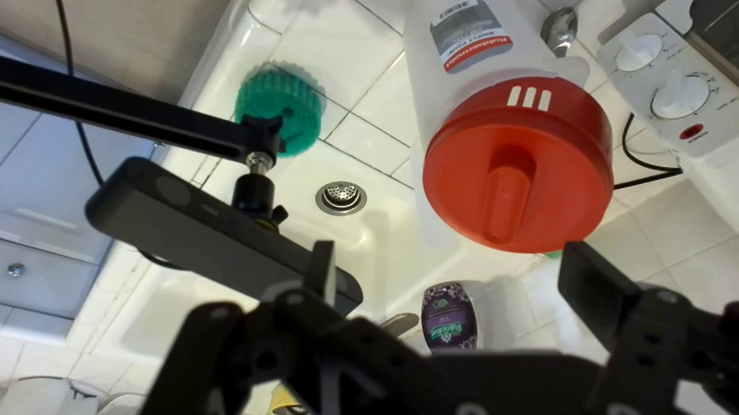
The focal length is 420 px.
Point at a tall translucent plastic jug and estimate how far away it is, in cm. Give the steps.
Position in the image: (461, 78)
Edges: (419, 134), (604, 110)
Size in the image = sqrt((604 - 419)^2 + (134 - 110)^2) = 187 px
True size: about 12.3 cm
Depth = focal length * true size / size in the image = 420 * 12.3 / 187 = 27.6 cm
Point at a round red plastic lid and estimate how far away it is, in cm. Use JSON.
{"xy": [519, 166], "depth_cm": 25.3}
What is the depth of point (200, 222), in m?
0.22
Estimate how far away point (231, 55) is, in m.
0.46
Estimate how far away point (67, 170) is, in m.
1.19
